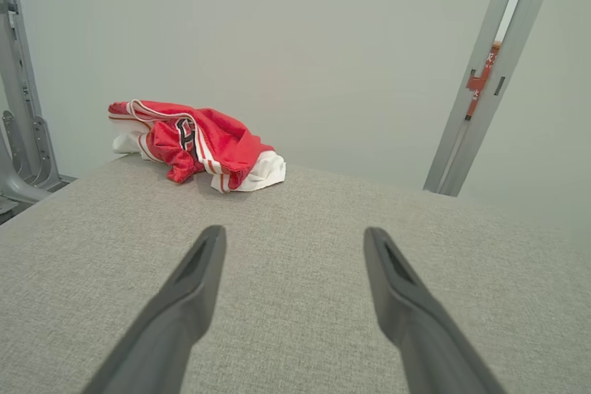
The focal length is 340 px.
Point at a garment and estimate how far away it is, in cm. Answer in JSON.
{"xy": [187, 137], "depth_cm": 40.1}
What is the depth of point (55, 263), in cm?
27.3
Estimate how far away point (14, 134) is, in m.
0.859
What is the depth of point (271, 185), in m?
0.417
